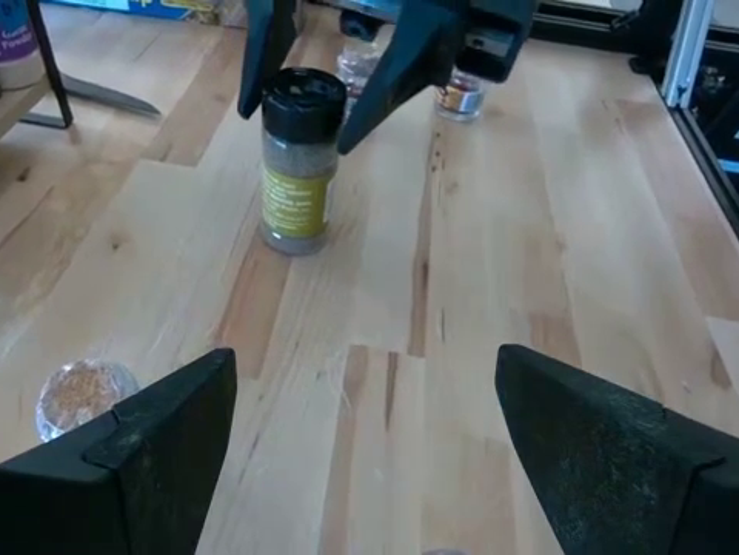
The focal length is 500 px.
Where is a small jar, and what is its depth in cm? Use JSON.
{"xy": [305, 91], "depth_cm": 25.2}
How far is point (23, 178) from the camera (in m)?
0.347
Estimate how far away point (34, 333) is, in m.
0.269
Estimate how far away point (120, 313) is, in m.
0.282
